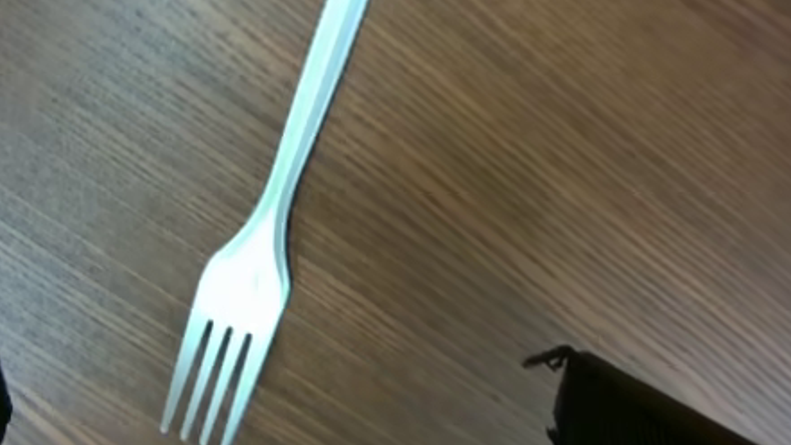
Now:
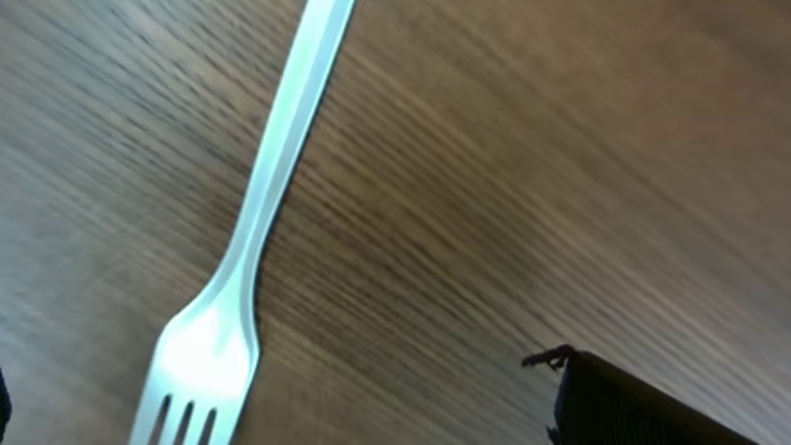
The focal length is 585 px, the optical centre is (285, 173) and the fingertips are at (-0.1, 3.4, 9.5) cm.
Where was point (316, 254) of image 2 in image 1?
[339, 202]
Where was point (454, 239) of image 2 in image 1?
[460, 190]
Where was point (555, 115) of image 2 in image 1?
[549, 80]
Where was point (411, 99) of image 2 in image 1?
[423, 66]
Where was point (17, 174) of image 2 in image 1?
[82, 129]
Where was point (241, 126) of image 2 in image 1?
[275, 88]
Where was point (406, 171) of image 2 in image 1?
[418, 128]
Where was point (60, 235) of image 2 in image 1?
[118, 182]
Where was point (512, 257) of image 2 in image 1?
[511, 206]
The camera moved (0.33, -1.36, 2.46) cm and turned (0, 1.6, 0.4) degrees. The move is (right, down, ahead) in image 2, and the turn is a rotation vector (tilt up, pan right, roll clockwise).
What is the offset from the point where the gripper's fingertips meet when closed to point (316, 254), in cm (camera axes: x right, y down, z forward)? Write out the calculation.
Match in image 1: (339, 202)
Lens distortion: small
With the camera's turn undone = (339, 202) rotated by (0, -1.6, -0.4) degrees = (323, 202)
Parallax in y = 202 - 254 = -52 px
Pixels from centre = 202 - 173 = 29 px
Depth = (focal length · move down - pixels from centre · move ahead) / parallax = (585 · (-1.36) - 29 · 2.46) / (-52) = (-795.6 - 71.34) / (-52) = -866.94 / (-52) = 16.7 cm
Right of the camera = (x - centre x) · depth / focal length = (316 - 285) · 16.7 / 585 = 0.9 cm
Down from the camera = (y - centre y) · depth / focal length = (254 - 173) · 16.7 / 585 = 2.3 cm
From the fingertips = (right, down, depth) - fingertips = (0.9, 2.3, 16.7) - (-0.1, 3.4, 9.5) = (1.0, -1.1, 7.2) cm
Between the fingers? no
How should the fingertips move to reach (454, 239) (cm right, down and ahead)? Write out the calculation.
Match in image 1: (460, 190)
Lens distortion: small
With the camera's turn undone = (460, 190) rotated by (0, -1.6, -0.4) degrees = (442, 189)
Parallax in y = 189 - 239 = -50 px
Pixels from centre = 189 - 173 = 16 px
Depth = (focal length · move down - pixels from centre · move ahead) / parallax = (585 · (-1.36) - 16 · 2.46) / (-50) = (-795.6 - 39.36) / (-50) = -834.96 / (-50) = 16.7 cm
Right of the camera = (x - centre x) · depth / focal length = (454 - 285) · 16.7 / 585 = 4.8 cm
Down from the camera = (y - centre y) · depth / focal length = (239 - 173) · 16.7 / 585 = 1.9 cm
From the fingertips = (right, down, depth) - fingertips = (4.8, 1.9, 16.7) - (-0.1, 3.4, 9.5) = (4.9, -1.5, 7.2) cm
Between the fingers? no
